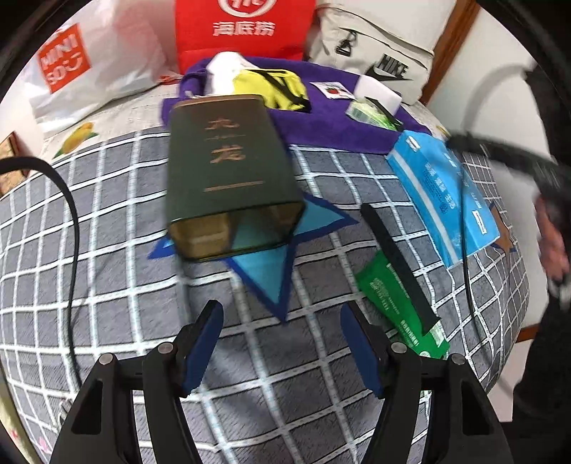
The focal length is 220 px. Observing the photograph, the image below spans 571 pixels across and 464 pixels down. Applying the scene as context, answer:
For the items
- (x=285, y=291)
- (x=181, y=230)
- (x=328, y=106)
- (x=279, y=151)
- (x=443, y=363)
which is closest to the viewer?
(x=443, y=363)

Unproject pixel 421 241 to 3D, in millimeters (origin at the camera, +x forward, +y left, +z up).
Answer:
(201, -150, 7)

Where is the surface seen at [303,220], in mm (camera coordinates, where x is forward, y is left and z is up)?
(181, -18, 23)

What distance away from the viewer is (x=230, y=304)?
143 millimetres

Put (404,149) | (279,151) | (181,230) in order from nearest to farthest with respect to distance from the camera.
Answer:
(181,230) → (279,151) → (404,149)

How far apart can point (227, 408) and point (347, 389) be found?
0.279ft

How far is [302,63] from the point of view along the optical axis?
27.8cm

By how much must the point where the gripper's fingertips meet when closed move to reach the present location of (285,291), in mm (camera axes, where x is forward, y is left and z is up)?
(24, -3, 4)

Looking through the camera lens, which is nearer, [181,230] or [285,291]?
[181,230]

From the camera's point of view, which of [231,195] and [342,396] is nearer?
[231,195]

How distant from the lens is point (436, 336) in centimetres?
15.5

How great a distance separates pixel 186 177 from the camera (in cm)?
10.8

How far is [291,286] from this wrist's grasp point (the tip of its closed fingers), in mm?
28

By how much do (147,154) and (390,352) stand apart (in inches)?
9.47

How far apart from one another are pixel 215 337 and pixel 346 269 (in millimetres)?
113

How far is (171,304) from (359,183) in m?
0.204

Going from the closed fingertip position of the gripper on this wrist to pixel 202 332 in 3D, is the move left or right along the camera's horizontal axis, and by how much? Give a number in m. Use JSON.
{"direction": "left", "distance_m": 0.033}

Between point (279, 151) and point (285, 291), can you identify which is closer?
point (279, 151)

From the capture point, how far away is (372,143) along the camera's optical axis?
224 mm

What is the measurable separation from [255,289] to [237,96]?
6.12 inches

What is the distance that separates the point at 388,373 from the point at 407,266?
143mm

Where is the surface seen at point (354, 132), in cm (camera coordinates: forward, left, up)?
(21.0, -8.1, 12.8)

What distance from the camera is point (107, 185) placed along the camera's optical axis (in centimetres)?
15.4

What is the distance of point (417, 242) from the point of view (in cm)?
19.8

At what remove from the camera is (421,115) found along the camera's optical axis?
386 mm

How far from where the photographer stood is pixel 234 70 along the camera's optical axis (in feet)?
0.654

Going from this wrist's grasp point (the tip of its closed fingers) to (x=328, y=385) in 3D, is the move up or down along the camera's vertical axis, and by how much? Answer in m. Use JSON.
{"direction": "down", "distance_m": 0.062}
